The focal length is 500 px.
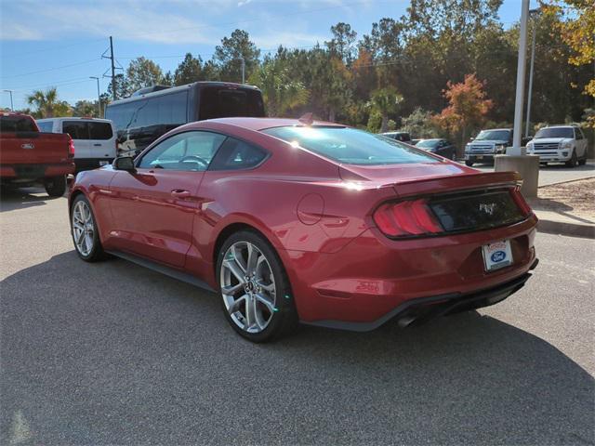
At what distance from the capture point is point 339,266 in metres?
2.80

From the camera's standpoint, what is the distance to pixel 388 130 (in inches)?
1677

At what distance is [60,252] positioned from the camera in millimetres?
5945

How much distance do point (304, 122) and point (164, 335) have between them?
6.67 feet

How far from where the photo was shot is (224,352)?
10.5ft

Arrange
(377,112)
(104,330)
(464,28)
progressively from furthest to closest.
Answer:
(464,28), (377,112), (104,330)

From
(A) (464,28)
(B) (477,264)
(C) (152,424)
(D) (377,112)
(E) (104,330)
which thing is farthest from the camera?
(A) (464,28)

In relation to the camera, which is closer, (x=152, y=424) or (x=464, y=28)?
(x=152, y=424)

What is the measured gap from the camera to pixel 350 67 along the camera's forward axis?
7556 centimetres

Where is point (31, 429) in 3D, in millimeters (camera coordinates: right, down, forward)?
(-1292, 1003, 2402)

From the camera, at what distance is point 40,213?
9.15m

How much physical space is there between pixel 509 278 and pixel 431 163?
0.95 meters

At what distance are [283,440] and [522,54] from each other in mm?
10178

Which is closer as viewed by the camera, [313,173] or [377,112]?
[313,173]

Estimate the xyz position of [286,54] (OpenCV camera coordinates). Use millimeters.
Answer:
(-1367, -21579, 63344)

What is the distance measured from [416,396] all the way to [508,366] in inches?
27.7

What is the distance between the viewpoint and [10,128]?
439 inches

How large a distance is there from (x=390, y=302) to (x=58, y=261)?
424 centimetres

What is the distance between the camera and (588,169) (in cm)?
2000

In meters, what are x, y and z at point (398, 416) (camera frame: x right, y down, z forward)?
(0.50, 0.97, 2.48)

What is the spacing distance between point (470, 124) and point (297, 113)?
68.7ft

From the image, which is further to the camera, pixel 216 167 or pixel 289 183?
pixel 216 167

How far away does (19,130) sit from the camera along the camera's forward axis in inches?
442
